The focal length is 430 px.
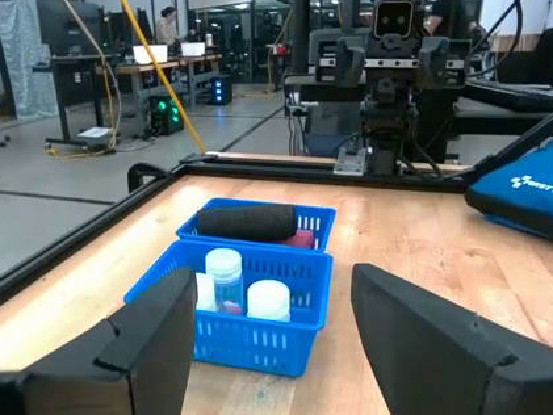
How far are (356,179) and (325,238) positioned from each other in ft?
1.094

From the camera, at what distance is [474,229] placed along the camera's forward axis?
1.927 ft

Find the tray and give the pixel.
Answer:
[247, 307]

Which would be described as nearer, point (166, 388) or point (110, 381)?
point (110, 381)

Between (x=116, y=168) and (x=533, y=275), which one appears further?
(x=116, y=168)

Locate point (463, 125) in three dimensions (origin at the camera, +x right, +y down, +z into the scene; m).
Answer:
(0.453, -0.201, 1.081)

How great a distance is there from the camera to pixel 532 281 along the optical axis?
465mm

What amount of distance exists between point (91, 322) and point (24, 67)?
18.826 feet

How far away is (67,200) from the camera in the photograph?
2.962 m

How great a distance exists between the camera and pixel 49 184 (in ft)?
10.661

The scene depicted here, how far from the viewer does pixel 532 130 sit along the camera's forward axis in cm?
68.4

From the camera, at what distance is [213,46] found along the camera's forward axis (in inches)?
203.91

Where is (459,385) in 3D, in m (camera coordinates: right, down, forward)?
(0.027, 0.027, 0.067)

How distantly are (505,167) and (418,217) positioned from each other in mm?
143

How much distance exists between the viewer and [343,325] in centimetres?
39.1

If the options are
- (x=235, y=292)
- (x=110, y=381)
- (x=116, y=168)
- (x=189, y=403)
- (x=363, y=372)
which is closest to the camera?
(x=110, y=381)

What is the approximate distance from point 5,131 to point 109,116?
1.452m

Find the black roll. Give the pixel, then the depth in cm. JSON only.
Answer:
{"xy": [244, 221], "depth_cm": 44.3}

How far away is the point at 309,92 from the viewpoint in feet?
3.734
